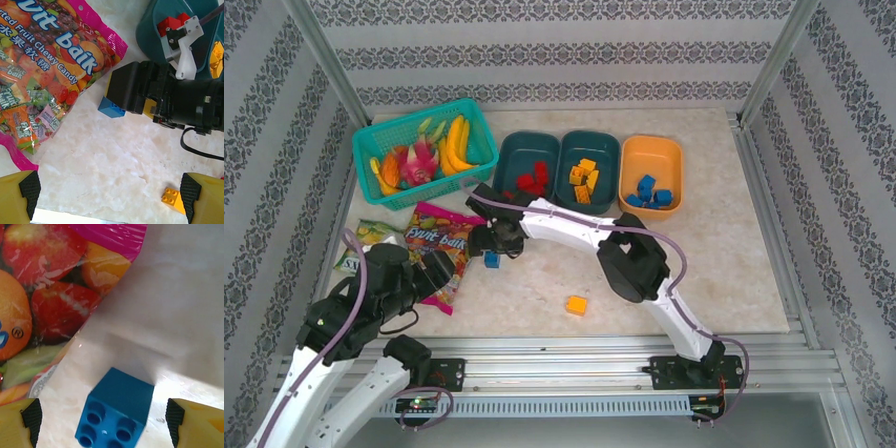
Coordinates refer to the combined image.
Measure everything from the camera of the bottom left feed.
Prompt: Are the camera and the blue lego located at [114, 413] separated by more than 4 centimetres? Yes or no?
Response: Yes.

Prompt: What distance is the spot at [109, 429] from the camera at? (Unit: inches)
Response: Approximately 3.6 inches.

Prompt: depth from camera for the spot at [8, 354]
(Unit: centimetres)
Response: Approximately 9.4 centimetres.

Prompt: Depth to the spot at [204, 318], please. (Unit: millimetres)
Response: Approximately 102 millimetres.

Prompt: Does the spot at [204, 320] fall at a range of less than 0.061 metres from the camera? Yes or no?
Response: No.

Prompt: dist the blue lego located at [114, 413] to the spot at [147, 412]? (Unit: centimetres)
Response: Approximately 1.7 centimetres.

